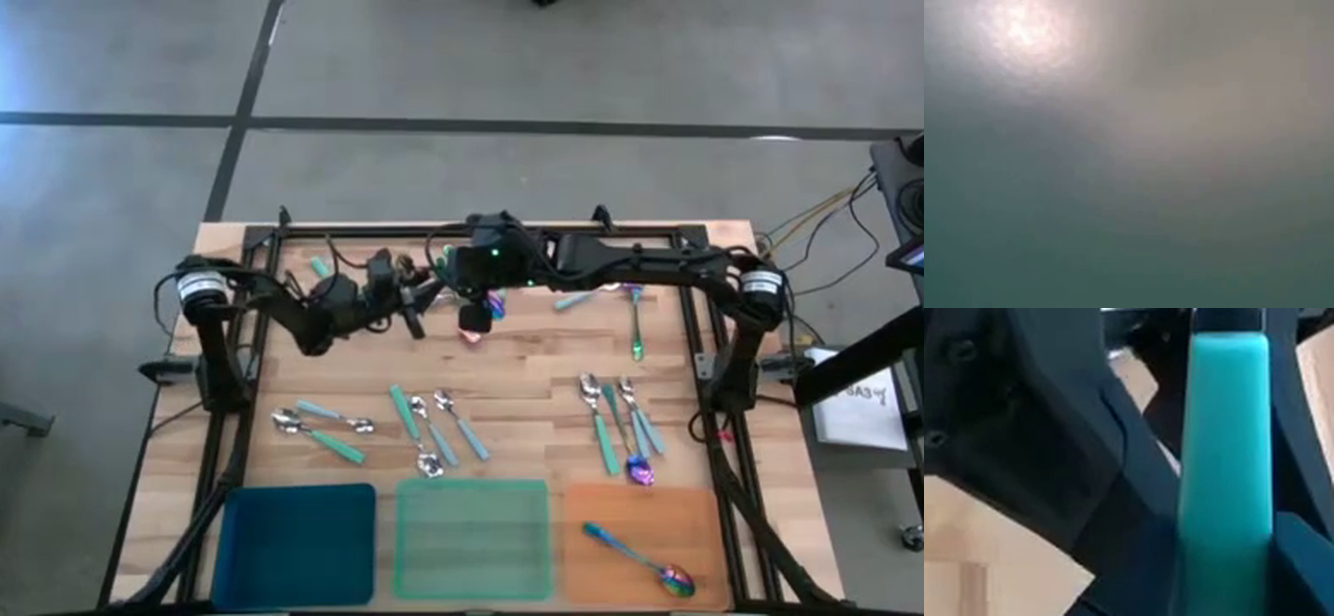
Could you figure out which of the teal-handled spoon at (1224,517) and the spot at (1167,347) is farther away? Return JSON. Answer: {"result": "spot at (1167,347)"}
Is the spot at (1237,582) nearer the camera than the spot at (1082,315), or is it the reverse? Return JSON. Answer: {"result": "spot at (1237,582)"}
Which of the spot at (1262,559) or the spot at (1112,532) is the shorter distance from the camera? Return JSON. Answer: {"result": "spot at (1262,559)"}
Quick check: how far is the spot at (1082,315) from the teal-handled spoon at (1224,517), in cm? Return JSON. Answer: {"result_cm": 5}
Along the viewing direction, how far away is the spot at (1237,479), in cm? Return JSON. Answer: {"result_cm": 10}
Measure the spot at (1167,347) to the spot at (1237,582), straight line. [cm] Return JSON. Answer: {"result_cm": 10}
Measure how far the spot at (1112,532) and the spot at (1248,358) are from each other. [cm] Return JSON. Answer: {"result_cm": 5}
Estimate the camera's range to the spot at (1248,358). [cm] Return JSON. Answer: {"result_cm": 10}
